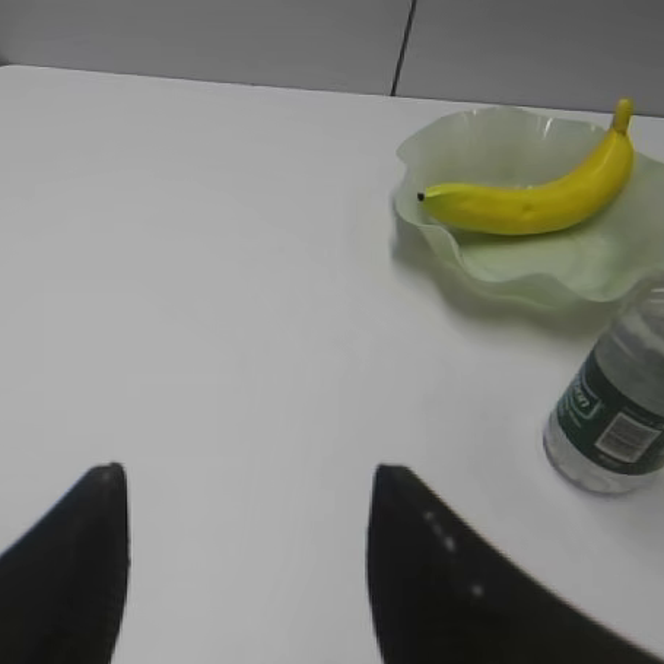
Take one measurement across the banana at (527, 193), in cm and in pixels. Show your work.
Actual size: about 15.2 cm
Edge pixels: (454, 227), (632, 146)
Size in pixels = sqrt((632 - 454)^2 + (227 - 146)^2) = 196 px
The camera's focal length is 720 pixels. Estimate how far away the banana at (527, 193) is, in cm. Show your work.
Depth = focal length * actual size / size in pixels = 720 * 15.2 / 196 = 55.8 cm
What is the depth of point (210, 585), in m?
0.36
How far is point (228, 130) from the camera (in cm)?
64.4
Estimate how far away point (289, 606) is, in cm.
35.1
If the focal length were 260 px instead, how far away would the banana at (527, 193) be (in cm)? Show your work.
Depth = focal length * actual size / size in pixels = 260 * 15.2 / 196 = 20.2 cm
